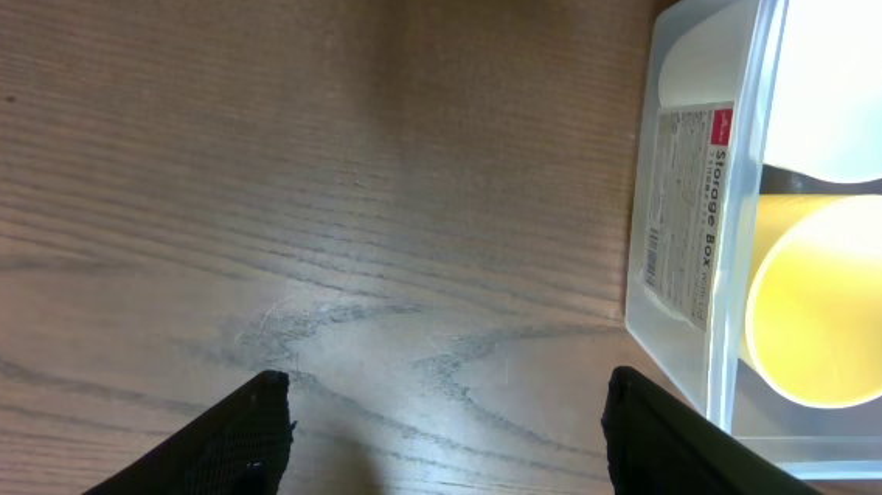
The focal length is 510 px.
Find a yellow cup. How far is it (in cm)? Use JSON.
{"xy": [839, 295], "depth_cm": 20.1}
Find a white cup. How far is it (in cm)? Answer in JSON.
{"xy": [848, 124], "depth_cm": 17.3}
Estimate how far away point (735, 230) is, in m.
0.164
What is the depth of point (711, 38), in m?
0.196
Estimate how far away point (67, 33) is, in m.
0.221
